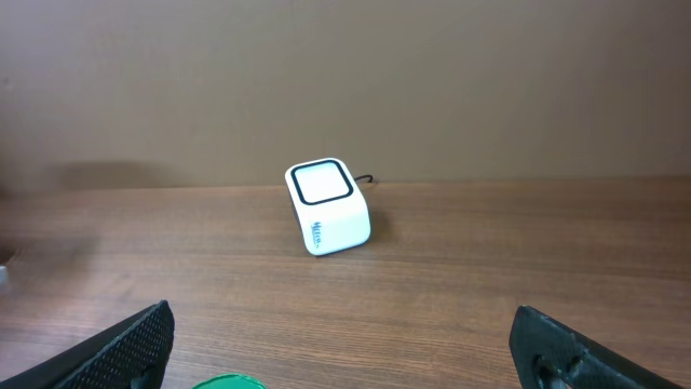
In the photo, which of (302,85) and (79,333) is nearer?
(79,333)

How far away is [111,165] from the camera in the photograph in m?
0.755

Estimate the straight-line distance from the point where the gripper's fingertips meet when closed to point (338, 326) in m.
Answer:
0.262

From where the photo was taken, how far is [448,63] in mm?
524

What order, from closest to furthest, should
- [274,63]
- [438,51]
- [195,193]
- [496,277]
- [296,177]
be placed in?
[496,277] → [296,177] → [438,51] → [274,63] → [195,193]

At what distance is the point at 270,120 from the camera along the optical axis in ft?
2.061

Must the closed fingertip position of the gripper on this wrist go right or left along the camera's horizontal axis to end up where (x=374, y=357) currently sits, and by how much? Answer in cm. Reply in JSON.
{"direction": "right", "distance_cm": 2.8}

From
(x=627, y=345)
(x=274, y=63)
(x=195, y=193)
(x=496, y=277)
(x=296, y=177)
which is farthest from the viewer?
(x=195, y=193)

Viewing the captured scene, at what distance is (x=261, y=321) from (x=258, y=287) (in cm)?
5.6

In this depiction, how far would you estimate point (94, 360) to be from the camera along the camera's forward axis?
0.066m

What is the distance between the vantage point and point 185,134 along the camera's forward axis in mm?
679

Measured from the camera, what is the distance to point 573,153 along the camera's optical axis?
0.547 m

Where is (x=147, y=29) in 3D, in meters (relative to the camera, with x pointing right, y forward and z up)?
(-0.336, 0.599, 0.283)

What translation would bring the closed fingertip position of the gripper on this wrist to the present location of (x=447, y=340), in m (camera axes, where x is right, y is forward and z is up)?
(0.093, 0.214, -0.096)

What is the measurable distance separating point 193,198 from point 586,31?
27.22 inches

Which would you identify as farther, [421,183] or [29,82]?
[29,82]

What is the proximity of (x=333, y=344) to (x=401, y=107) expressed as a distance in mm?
387

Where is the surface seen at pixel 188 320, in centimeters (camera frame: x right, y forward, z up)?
(-16.4, 37.2, -13.6)

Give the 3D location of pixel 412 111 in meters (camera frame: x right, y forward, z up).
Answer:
(0.115, 0.568, 0.132)

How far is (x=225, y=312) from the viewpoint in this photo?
376 mm

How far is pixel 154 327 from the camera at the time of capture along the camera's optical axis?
86 millimetres

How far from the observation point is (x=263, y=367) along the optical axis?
307 mm

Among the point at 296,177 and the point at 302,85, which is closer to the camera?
the point at 296,177

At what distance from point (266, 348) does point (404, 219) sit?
26.4 centimetres

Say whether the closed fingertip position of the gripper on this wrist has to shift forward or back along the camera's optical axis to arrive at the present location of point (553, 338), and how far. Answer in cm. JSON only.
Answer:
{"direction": "back", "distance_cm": 1.8}

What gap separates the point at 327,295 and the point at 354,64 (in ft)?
1.183

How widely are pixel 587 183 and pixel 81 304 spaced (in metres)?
0.723
